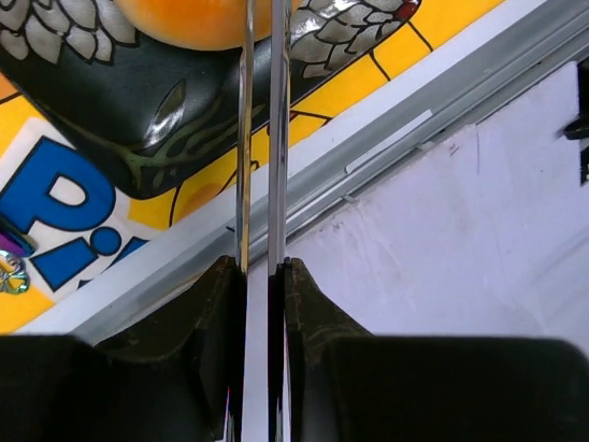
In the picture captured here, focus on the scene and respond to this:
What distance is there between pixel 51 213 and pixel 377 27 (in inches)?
7.88

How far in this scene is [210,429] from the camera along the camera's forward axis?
0.255 ft

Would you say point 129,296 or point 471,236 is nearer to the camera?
point 129,296

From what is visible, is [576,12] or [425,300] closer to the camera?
[576,12]

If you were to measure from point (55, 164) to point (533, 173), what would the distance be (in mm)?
347

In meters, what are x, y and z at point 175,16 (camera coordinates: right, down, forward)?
(-0.048, -0.082, 0.167)

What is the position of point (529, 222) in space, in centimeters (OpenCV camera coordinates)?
(20.6, 0.1, 37.7)

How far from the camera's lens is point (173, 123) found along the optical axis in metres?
0.21

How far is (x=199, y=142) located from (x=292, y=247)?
4.08 inches

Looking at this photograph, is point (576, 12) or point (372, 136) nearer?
point (372, 136)

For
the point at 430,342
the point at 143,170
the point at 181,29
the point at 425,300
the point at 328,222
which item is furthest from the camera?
the point at 425,300

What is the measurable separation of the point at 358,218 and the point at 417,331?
0.484 feet

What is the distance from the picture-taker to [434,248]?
0.34 metres

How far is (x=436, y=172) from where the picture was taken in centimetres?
30.9

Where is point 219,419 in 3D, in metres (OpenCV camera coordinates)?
(-0.016, 0.042, 0.089)

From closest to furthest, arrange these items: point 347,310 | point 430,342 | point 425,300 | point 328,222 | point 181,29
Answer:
point 430,342 → point 181,29 → point 328,222 → point 347,310 → point 425,300

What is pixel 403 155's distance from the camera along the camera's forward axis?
0.965ft

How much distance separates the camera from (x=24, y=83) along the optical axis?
17.3 cm

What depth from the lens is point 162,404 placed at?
0.05 m

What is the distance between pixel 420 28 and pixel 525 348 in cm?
25.9

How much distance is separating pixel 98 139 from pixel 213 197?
76 millimetres

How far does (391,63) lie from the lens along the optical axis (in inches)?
10.12

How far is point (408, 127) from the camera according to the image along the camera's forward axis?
0.29m
